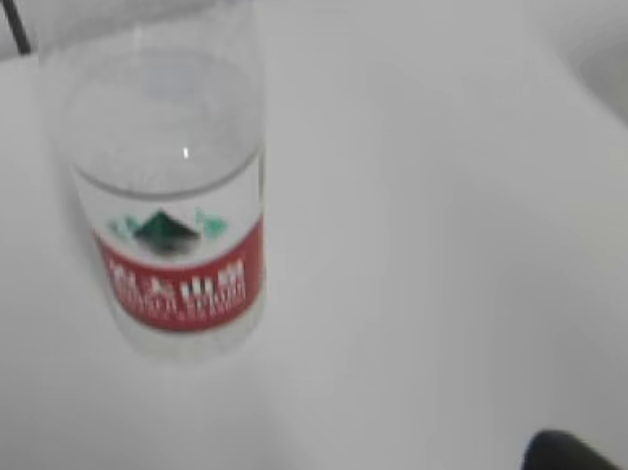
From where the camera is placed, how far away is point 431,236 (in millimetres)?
376

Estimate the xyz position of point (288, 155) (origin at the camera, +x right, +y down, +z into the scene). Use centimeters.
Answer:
(-1.3, -4.0, 40.5)

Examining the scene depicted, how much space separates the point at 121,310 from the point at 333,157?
0.481 feet

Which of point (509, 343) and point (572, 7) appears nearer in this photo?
point (509, 343)

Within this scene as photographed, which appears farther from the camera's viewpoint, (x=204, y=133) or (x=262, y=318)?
(x=262, y=318)

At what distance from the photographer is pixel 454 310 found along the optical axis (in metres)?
0.352

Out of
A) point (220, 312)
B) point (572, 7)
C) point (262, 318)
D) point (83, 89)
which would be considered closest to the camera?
point (83, 89)

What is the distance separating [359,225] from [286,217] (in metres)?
0.035

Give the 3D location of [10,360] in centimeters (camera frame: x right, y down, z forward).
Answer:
(-12.9, 5.4, 32.8)

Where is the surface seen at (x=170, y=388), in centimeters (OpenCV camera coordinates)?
(-5.9, 6.4, 32.4)

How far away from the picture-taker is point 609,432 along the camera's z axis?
321 mm

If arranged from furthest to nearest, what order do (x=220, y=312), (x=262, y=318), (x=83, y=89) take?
(x=262, y=318)
(x=220, y=312)
(x=83, y=89)

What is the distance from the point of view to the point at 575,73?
1.467ft

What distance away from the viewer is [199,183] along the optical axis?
23.0cm

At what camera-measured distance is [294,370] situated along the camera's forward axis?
1.087 feet

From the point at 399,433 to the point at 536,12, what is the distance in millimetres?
279

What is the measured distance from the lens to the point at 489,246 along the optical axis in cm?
37.4

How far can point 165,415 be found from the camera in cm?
31.6

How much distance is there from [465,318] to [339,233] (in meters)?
0.070

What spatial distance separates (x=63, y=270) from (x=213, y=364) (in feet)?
0.283

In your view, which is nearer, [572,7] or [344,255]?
[344,255]

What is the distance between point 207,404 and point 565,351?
0.495 ft

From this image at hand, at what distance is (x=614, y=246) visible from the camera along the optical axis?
1.235 feet
